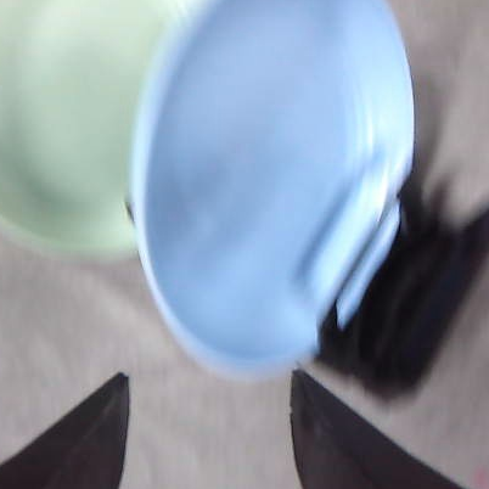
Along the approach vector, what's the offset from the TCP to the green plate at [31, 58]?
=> 22.9 centimeters
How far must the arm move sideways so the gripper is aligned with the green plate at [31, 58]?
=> 10.0 centimeters to the left
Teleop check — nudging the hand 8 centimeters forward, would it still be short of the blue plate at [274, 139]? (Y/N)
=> Y
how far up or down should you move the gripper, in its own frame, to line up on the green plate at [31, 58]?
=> 6.5 centimeters up
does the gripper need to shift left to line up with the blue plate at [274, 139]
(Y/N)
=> N
